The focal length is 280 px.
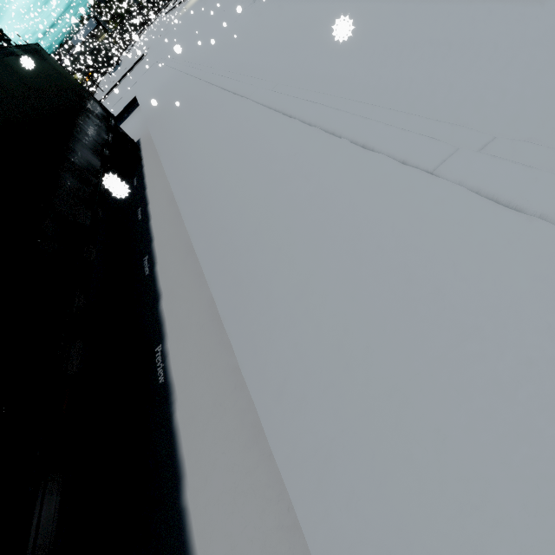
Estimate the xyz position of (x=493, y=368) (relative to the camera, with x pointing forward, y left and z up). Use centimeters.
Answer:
(163, -127, -53)

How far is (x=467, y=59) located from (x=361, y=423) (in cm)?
433

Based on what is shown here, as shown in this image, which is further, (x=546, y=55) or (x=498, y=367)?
(x=546, y=55)

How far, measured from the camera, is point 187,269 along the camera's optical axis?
4875 millimetres

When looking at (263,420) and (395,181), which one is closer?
(263,420)

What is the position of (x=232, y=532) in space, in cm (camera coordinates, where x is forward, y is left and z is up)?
(240, 39, -220)

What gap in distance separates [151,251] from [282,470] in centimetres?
526

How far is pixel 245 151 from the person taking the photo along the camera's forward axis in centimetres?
484

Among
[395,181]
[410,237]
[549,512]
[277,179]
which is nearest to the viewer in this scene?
[549,512]

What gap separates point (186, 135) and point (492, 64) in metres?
6.39

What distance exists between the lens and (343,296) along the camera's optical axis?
2.41 meters

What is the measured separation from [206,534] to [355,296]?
2.52 m

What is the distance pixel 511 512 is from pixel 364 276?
160 centimetres

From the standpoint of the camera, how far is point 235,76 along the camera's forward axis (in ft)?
26.6

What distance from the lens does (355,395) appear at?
1.97 metres

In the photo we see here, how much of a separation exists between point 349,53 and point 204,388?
20.3ft

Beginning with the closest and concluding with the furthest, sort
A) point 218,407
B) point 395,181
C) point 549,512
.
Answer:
point 549,512
point 395,181
point 218,407

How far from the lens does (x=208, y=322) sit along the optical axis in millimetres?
3896

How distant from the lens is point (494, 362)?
1635mm

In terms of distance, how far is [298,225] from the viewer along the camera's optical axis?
10.4 ft

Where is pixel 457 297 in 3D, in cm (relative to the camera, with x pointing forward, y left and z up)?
(192, -125, -14)

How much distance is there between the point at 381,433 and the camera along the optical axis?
1.78 meters
